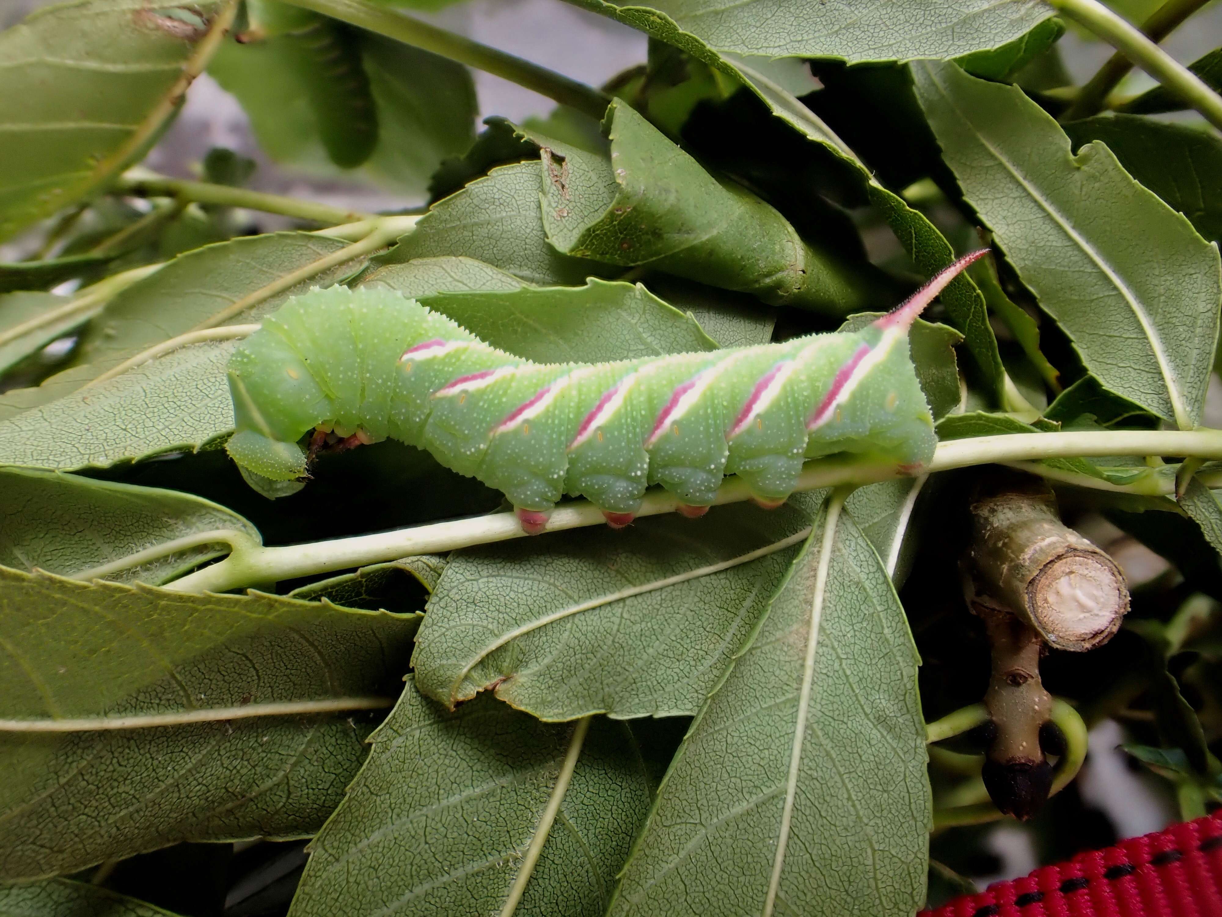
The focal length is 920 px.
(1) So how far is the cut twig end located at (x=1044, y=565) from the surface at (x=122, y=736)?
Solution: About 8.2 centimetres.
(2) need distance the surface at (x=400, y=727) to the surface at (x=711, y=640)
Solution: About 2.9 centimetres.
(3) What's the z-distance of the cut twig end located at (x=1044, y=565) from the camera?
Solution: About 8.3 centimetres.
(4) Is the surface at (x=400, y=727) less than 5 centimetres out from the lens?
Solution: Nope.
